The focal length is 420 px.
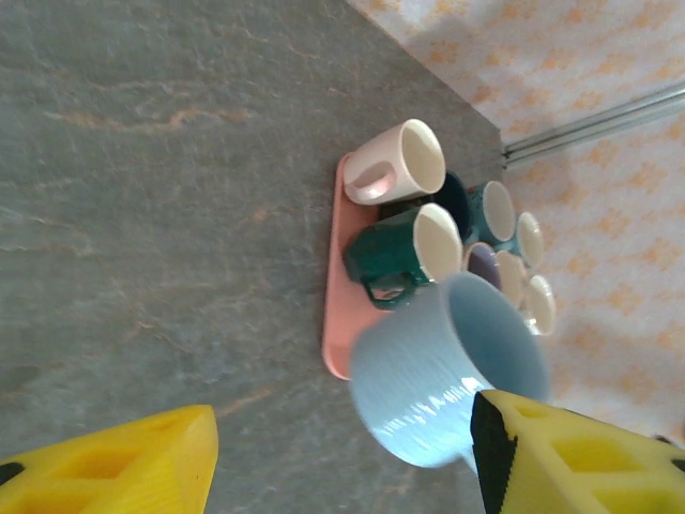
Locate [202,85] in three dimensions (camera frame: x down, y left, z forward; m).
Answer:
(-0.164, 0.127, 0.396)

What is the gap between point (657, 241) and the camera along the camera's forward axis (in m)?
0.71

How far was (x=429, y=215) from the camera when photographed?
0.42m

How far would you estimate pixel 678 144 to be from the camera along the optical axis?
0.72 m

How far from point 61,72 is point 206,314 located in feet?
0.71

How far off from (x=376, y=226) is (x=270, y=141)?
0.469 feet

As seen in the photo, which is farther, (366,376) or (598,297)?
(598,297)

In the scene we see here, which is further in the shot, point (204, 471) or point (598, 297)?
point (598, 297)

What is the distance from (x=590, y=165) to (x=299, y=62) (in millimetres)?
634

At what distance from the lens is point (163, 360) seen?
1.086ft

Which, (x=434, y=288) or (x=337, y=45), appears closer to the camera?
(x=434, y=288)

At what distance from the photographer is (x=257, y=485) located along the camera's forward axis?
0.37 meters

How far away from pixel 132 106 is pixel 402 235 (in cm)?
26.2

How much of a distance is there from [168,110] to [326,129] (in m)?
0.20

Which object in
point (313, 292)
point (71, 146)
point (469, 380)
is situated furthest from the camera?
point (313, 292)

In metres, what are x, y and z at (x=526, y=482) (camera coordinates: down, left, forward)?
(0.036, -0.031, 0.068)

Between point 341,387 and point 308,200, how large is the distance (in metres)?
0.21

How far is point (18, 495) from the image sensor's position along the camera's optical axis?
6.0cm

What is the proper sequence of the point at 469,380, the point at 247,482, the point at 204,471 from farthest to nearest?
the point at 247,482 > the point at 469,380 > the point at 204,471

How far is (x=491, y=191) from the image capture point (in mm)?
548

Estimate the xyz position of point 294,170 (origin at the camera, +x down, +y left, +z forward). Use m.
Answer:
(-0.095, 0.046, 0.459)

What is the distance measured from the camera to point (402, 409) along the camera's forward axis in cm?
23.6

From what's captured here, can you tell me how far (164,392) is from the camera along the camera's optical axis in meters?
0.33
